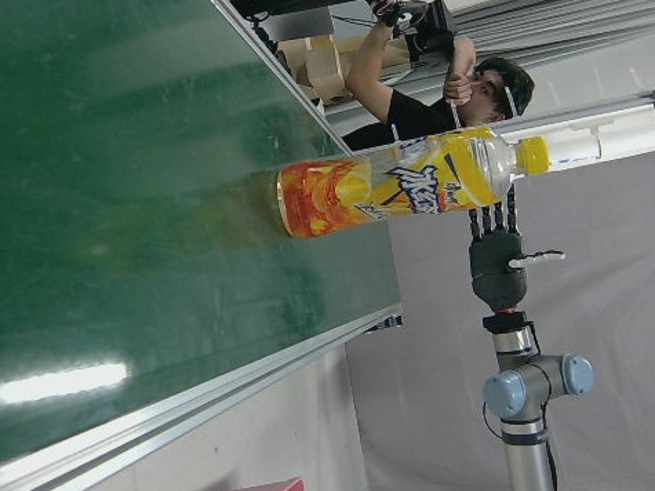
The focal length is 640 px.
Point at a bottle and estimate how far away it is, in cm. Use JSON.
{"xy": [426, 188], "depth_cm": 50.5}
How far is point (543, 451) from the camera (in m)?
1.146
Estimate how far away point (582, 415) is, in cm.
155.2
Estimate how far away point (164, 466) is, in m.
0.677
